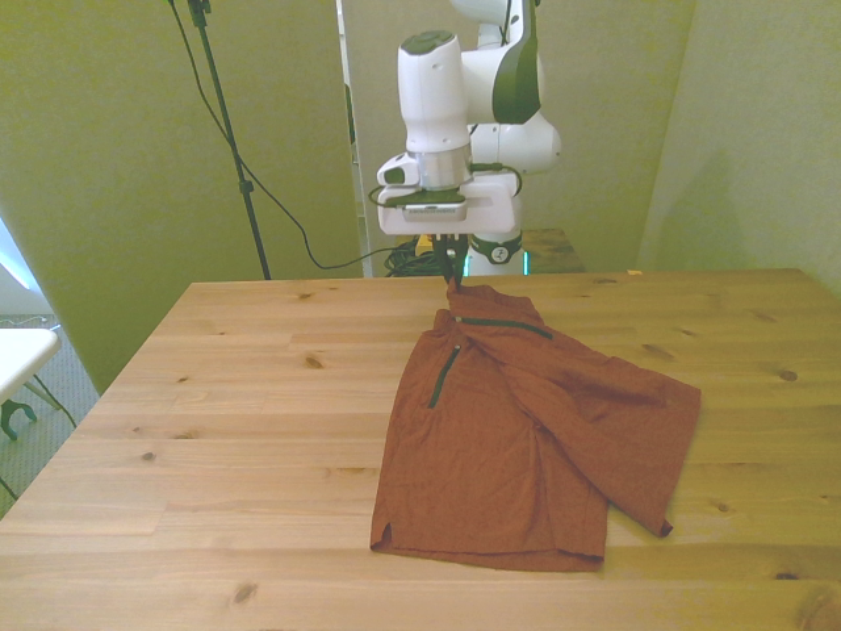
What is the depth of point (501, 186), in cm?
68.8
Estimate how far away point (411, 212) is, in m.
0.74
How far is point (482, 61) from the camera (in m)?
0.68
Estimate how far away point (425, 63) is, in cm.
60.7
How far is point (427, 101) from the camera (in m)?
0.62
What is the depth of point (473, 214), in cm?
72.0
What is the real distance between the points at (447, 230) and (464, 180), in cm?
8.1
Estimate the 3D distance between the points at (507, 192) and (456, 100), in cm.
13.9
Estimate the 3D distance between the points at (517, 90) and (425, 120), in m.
0.13
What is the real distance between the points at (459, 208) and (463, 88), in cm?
15.5
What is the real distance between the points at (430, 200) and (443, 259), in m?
0.10
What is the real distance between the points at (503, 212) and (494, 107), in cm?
13.8
